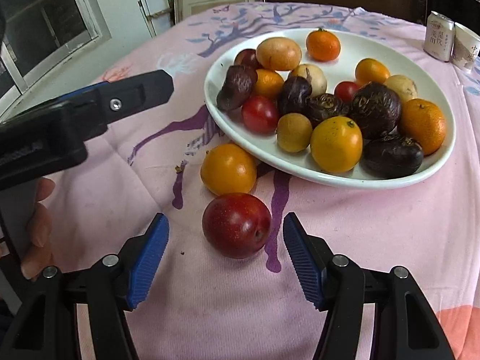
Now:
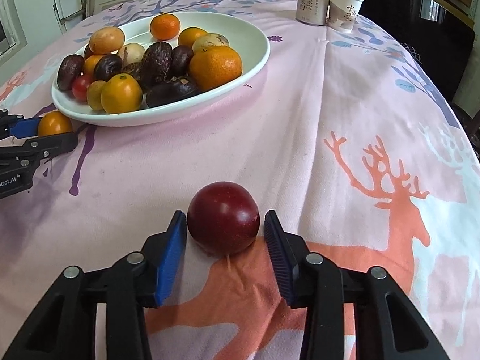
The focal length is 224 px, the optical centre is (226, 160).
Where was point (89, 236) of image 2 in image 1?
[309, 328]
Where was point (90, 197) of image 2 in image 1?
hidden
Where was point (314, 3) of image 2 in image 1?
[444, 38]
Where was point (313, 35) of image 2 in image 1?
[449, 76]
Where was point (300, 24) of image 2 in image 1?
[432, 59]
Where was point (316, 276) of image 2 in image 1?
on the gripper
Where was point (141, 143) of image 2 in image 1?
[356, 207]
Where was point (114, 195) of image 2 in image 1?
hidden
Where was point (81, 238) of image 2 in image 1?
[296, 331]
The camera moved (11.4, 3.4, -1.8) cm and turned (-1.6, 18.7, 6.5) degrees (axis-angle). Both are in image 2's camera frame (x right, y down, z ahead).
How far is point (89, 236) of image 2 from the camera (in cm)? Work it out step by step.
Same point in image 1: (309, 328)
Lens distortion: too large to triangulate
Estimated depth ~ 12.2 cm
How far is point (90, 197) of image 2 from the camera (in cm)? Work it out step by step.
Same point in image 1: hidden, so can't triangulate
Estimated depth ~ 14.1 cm
